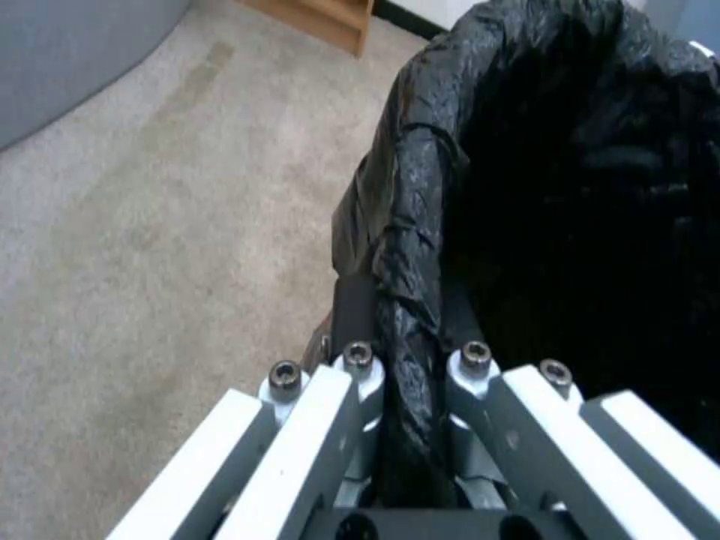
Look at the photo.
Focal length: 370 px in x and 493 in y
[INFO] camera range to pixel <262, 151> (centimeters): 63.6
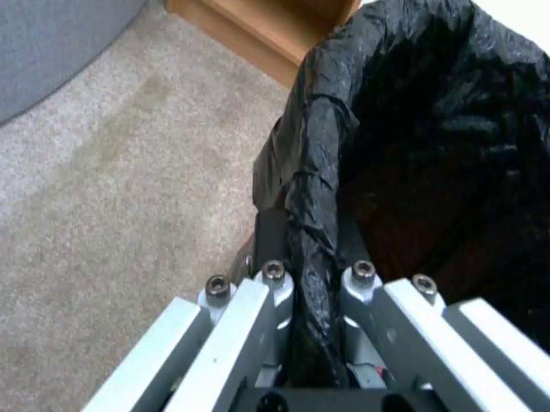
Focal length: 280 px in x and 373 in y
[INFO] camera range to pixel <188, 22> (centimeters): 64.9
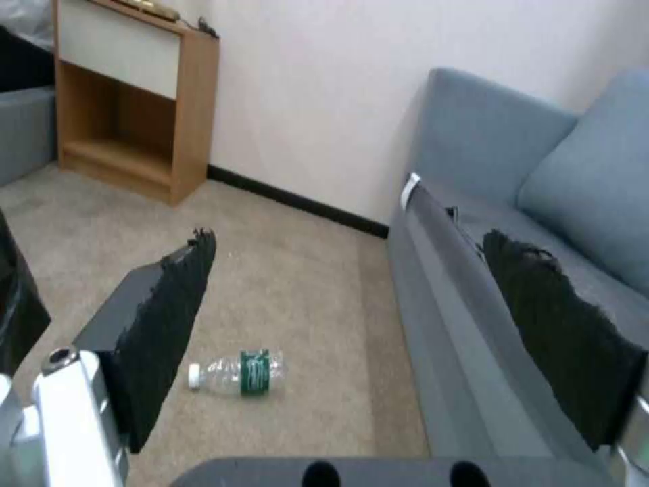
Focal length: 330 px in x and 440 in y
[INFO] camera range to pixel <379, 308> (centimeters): 101.8
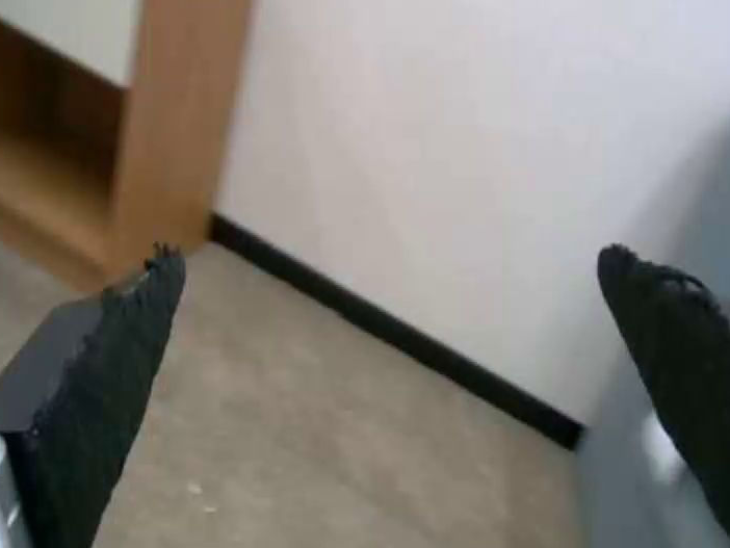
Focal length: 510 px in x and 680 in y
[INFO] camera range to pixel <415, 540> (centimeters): 69.8
